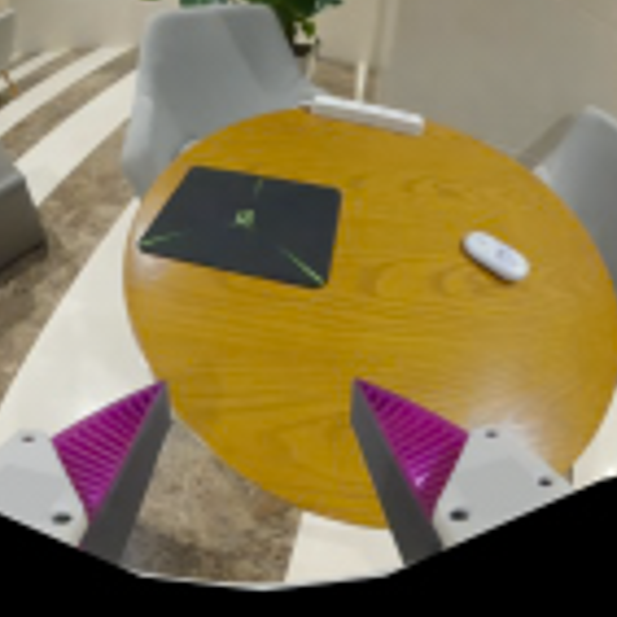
<question>How far into the scene is the small white mouse located at (496,255), counting from the camera in cm? Reply in plain English.</question>
<answer>48.9 centimeters from the camera.</answer>
<question>What's the as-the-crow-flies distance from the surface at (544,32) to the round wooden table located at (343,347) in cm? Reply in plain English.</question>
<answer>About 121.9 centimeters.</answer>
<question>Is the round wooden table located at (343,347) at less than 30 centimeters from the camera?</question>
<answer>Nope</answer>
<question>Which object has the greater depth, the surface at (361,549) or the surface at (352,330)? Reply in plain English.</question>
<answer>The surface at (361,549), it's more distant.</answer>
<question>How far back from the lens is the surface at (220,190) in cm? Reply in plain English.</question>
<answer>Its depth is about 53.9 centimeters.</answer>
<question>Find the depth of the surface at (269,177). Measure in cm. Reply in plain English.</question>
<answer>57.7 centimeters from the camera.</answer>
